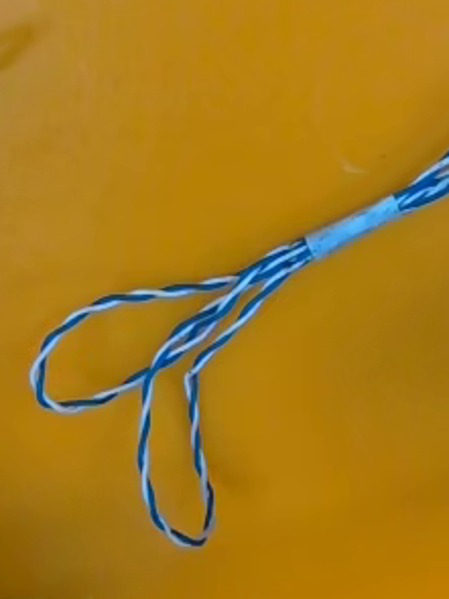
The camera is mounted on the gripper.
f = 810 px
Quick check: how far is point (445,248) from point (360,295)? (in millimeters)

20

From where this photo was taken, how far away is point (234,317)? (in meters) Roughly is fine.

0.17

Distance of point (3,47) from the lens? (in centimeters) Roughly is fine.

15

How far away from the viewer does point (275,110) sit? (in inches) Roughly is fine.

6

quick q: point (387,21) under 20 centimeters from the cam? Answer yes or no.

yes

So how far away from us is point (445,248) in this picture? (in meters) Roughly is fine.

0.16

